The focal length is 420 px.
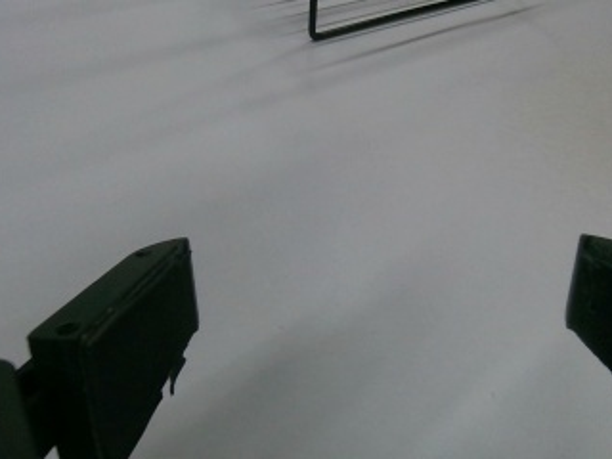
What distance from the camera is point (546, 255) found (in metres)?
0.17

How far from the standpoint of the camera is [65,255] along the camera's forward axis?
0.506ft

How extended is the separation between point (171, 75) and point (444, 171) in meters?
0.15

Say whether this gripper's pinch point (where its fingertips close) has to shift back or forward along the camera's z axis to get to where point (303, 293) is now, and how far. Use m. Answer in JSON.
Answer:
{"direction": "forward", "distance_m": 0.037}

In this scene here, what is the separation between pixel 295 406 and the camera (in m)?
0.13

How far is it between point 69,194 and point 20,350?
0.06 m

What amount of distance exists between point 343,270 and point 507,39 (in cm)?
22.5

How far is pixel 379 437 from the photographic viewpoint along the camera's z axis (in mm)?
121

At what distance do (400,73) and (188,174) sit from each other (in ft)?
0.45

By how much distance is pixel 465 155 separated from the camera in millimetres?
199

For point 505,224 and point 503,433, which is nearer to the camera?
point 503,433

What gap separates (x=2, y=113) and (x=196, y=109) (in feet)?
0.27

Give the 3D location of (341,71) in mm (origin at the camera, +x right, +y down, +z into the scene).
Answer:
(21, -90, 235)

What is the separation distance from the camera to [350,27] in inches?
10.35

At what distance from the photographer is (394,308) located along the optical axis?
0.15 m

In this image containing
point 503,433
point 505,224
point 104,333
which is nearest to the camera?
point 104,333

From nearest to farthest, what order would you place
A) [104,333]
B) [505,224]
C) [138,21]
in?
[104,333] < [505,224] < [138,21]

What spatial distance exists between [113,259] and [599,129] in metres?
0.25

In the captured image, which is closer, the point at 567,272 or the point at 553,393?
the point at 553,393

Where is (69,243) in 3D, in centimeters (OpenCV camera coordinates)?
(-8.5, 0.5, 15.7)

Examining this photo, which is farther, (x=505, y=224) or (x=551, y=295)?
(x=505, y=224)

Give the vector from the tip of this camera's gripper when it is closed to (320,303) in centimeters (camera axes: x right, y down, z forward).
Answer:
(-1.3, 1.9, 3.5)

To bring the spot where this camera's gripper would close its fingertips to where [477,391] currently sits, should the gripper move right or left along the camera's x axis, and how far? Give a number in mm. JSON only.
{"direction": "right", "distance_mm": 37}

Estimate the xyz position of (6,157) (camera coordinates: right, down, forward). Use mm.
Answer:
(-123, -30, 181)

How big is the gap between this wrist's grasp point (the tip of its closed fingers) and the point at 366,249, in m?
0.05

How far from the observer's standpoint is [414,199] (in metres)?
0.18

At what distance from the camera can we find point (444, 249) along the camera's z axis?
0.16 m
